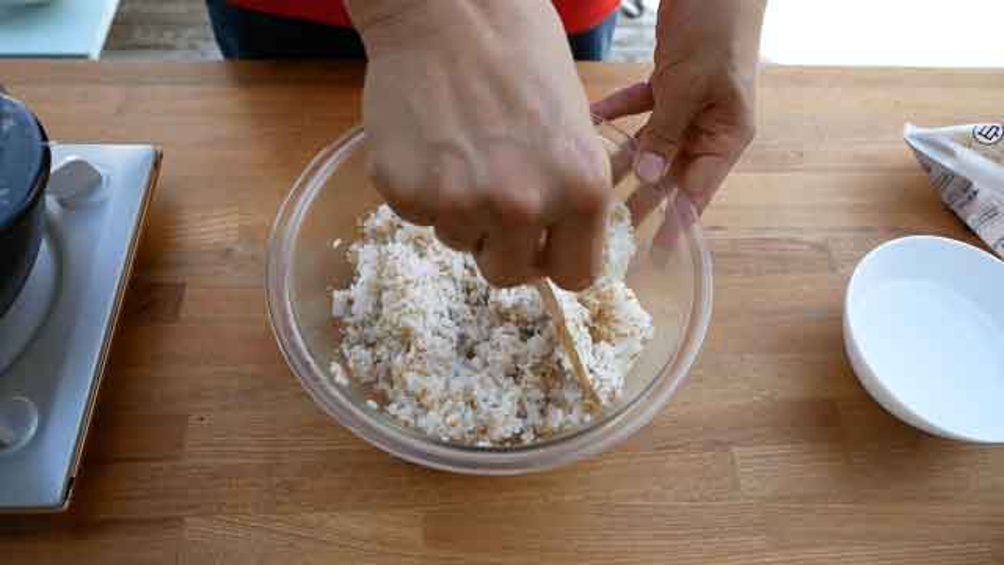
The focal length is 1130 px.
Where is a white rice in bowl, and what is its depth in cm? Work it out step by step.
Position in the image: (479, 336)
Edges: (334, 317), (639, 355)
Span in pixels = sqrt((639 - 334)^2 + (355 - 317)^2) = 307 px
Real span: about 17.2 cm
Depth = focal length * real span / span in pixels = 1130 * 17.2 / 307 = 63.3 cm
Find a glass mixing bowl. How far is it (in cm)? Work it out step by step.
Position in the image: (330, 267)
Edges: (267, 283), (697, 349)
Span in pixels = sqrt((697 - 267)^2 + (349 - 283)^2) = 435 px
Real span: about 24.9 cm
Depth = focal length * real span / span in pixels = 1130 * 24.9 / 435 = 64.7 cm
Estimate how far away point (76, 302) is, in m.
0.627
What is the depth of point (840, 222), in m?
0.743
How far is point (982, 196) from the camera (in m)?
0.732
